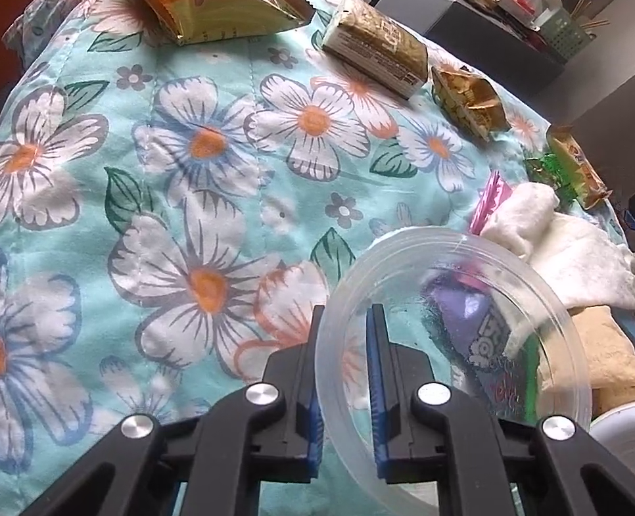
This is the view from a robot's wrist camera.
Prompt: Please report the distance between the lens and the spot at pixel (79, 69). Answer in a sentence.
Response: I'd estimate 15.2cm.

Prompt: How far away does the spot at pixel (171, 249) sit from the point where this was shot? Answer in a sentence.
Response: I'd estimate 14.6cm.

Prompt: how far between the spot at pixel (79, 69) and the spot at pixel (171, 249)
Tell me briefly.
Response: Looks like 10.2cm.

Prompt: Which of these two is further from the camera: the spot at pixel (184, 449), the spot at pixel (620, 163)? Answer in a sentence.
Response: The spot at pixel (620, 163) lies farther out.

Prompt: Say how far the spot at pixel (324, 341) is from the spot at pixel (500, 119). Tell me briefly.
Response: Just about 29.3cm.

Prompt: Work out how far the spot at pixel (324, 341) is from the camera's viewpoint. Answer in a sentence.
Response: It's roughly 9.5cm from the lens.

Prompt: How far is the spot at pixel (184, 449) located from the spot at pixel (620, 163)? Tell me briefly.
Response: Approximately 195.7cm.

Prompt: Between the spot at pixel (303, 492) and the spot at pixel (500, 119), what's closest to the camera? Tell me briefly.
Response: The spot at pixel (303, 492), it seems.

